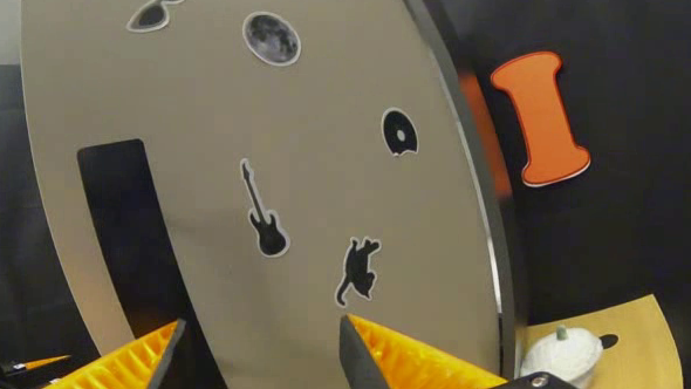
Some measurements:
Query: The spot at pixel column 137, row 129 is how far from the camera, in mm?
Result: 140
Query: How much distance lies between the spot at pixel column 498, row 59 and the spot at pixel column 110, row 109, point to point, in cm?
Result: 73.2
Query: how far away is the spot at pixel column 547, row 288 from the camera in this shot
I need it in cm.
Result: 71.5
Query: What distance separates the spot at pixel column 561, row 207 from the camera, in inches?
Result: 26.8
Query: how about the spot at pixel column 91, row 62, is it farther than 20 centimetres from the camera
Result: No
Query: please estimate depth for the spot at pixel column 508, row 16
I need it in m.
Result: 0.638
